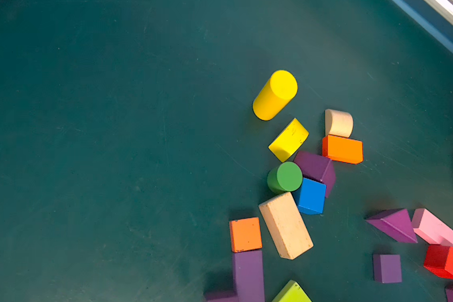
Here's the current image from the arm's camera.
required jaw opening for the blue cube at (310,195) (cm) = 3
measured depth of the blue cube at (310,195) (cm) = 29
